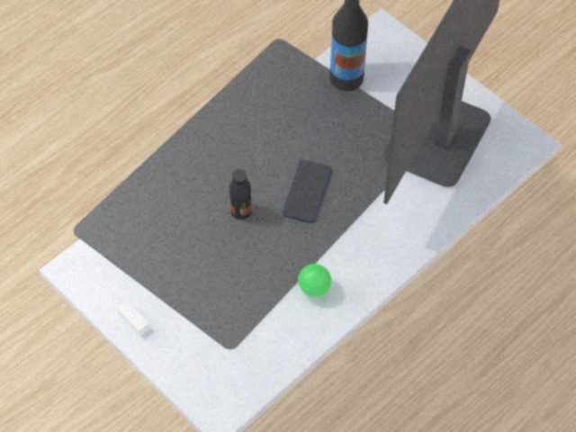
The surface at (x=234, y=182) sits 2.70 m from the camera.
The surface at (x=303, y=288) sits 2.66 m from the camera.
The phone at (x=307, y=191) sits 2.82 m from the camera.
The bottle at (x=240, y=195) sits 2.72 m from the camera.
